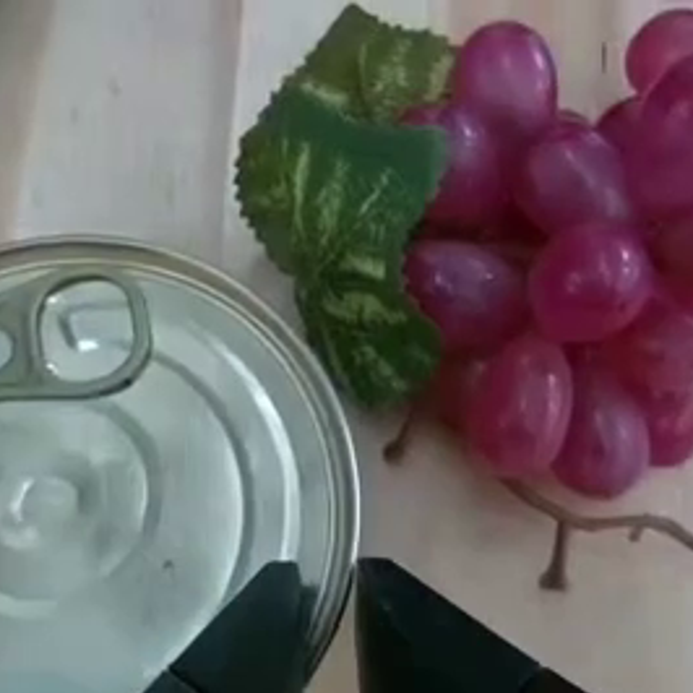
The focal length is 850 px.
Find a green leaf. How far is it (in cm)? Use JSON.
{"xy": [376, 339], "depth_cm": 14.4}
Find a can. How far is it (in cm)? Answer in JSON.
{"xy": [63, 446], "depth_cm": 12.3}
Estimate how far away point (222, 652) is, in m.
0.08
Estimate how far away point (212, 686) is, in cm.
7.1
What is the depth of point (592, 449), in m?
0.14
